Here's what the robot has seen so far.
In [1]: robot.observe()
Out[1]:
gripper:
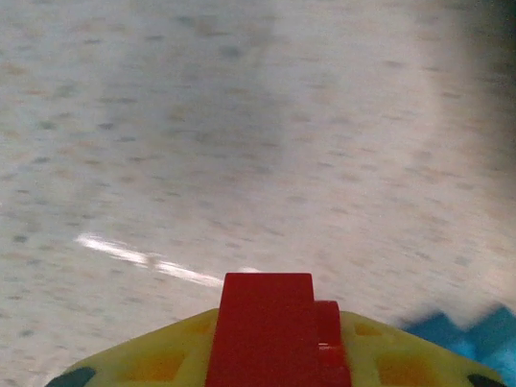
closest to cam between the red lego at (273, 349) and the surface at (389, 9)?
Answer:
The red lego at (273, 349)
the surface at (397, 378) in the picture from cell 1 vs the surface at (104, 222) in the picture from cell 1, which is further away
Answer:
The surface at (104, 222) in the picture from cell 1
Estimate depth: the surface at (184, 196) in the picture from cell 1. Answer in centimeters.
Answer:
About 12 centimeters
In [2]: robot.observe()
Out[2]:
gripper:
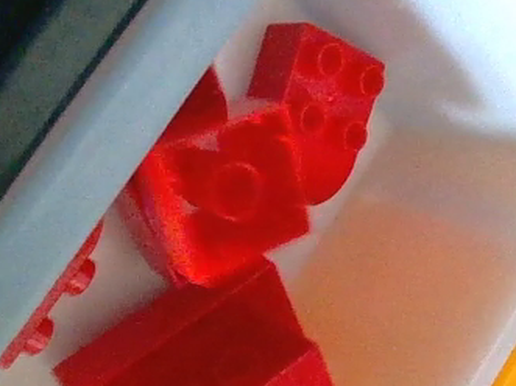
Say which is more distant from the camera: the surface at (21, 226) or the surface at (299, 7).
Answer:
The surface at (299, 7)
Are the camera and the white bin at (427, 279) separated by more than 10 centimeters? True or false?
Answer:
True
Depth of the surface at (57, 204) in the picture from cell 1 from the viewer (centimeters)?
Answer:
About 12 centimeters
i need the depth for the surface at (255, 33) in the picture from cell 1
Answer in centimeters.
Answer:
About 11 centimeters
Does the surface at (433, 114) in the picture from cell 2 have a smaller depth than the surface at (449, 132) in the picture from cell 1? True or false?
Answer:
False
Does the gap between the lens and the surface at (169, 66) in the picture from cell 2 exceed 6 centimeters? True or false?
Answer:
True
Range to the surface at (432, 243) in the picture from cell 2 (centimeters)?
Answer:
About 18 centimeters
